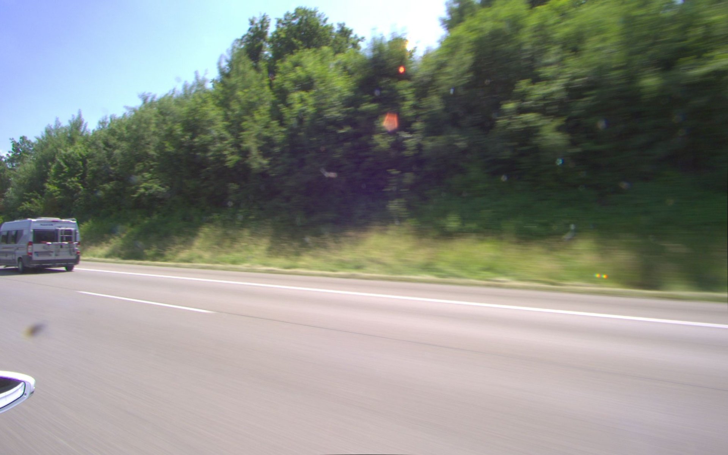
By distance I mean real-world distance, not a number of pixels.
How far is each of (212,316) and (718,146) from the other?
68.0 feet

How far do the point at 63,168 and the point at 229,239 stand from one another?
40.2 m

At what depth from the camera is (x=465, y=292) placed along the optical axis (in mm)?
10688

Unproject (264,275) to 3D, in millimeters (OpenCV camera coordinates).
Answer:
(-4247, 1651, 15766)

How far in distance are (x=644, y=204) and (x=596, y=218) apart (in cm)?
199

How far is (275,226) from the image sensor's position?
25.1m

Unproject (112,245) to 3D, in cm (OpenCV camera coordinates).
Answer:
(-2205, 98, 3263)

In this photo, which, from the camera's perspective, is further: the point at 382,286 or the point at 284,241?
the point at 284,241

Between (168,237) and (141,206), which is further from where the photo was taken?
(141,206)

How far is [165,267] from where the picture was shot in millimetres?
19603

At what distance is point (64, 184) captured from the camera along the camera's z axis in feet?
156

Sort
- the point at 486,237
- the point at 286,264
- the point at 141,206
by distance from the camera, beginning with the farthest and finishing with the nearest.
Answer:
the point at 141,206 > the point at 286,264 > the point at 486,237

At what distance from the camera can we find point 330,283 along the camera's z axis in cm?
1270

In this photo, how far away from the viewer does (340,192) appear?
24996 mm

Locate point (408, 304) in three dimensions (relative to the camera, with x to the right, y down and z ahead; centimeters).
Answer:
(103, 157, 870)

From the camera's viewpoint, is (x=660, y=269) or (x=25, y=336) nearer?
(x=25, y=336)

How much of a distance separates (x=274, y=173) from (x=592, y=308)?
24.0 meters

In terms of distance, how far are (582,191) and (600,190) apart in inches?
34.8

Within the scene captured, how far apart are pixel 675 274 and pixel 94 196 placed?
171 feet

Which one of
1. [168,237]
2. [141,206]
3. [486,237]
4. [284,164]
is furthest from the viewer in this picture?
[141,206]

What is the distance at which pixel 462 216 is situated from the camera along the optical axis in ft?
60.9

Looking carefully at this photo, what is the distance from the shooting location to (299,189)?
26.3 metres

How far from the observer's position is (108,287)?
38.0 ft
